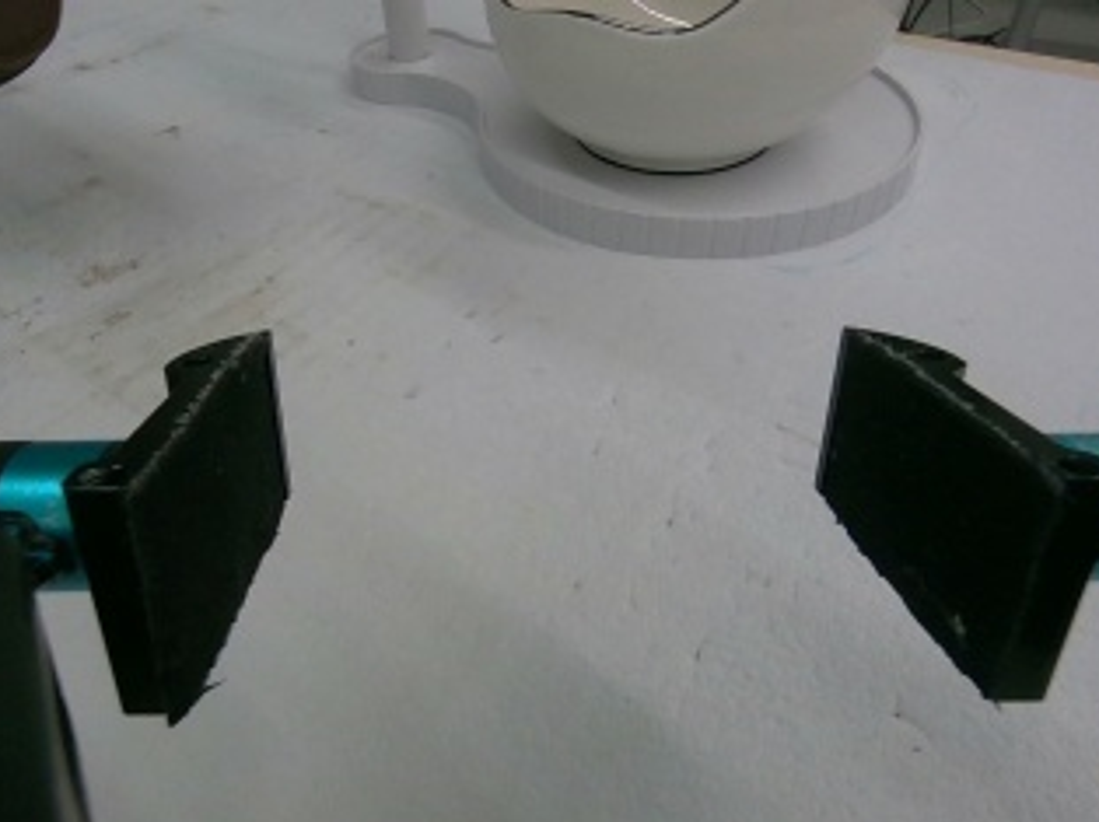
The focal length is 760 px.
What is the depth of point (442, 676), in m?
0.153
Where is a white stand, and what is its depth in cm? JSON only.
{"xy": [778, 204], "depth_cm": 24.6}
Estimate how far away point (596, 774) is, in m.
0.138
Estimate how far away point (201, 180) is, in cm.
31.2
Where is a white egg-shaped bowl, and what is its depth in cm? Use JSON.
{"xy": [677, 96], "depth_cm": 22.3}
